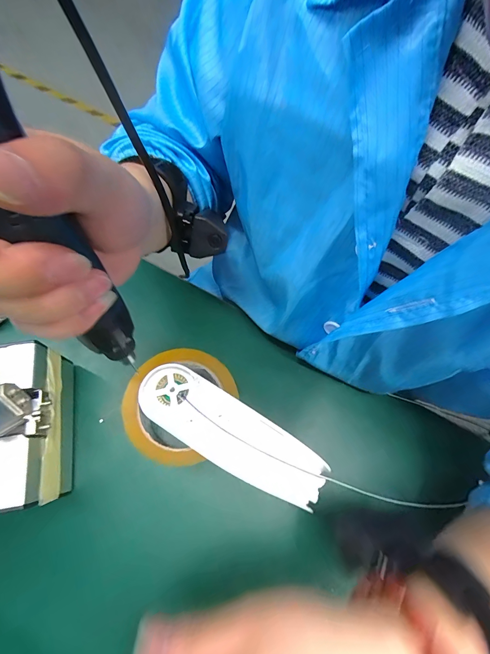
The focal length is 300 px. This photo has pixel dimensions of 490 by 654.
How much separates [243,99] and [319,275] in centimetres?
13.8

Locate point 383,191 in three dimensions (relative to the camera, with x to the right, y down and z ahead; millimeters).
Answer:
(80, -79, 176)

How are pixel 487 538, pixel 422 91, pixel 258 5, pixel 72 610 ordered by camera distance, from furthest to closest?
1. pixel 72 610
2. pixel 487 538
3. pixel 258 5
4. pixel 422 91

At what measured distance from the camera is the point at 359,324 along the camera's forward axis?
22.9 centimetres

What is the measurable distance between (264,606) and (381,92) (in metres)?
0.281

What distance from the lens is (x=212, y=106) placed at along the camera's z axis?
24.1cm

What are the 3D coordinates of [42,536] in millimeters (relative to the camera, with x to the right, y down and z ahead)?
(-174, 180, 261)

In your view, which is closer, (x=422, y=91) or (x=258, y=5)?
(x=422, y=91)

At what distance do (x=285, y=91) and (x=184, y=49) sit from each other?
101mm

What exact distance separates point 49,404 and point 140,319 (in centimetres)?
12.7

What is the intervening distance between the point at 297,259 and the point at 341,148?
0.086 meters

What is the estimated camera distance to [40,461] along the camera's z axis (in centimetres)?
24.0

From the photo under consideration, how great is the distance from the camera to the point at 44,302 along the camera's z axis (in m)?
0.121

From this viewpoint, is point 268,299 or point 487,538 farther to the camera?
point 268,299

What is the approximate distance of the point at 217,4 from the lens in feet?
0.681

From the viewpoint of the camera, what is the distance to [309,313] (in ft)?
0.955

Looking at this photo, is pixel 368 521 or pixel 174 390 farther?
pixel 368 521

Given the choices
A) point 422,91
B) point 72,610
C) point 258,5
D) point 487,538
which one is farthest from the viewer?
point 72,610

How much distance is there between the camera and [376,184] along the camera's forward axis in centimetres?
17.4

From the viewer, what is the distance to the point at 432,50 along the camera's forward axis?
137 millimetres

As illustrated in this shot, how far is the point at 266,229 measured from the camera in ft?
0.884

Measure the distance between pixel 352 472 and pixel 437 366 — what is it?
14.2cm

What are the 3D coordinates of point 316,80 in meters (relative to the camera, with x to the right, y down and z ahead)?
(0.044, -0.151, 0.186)
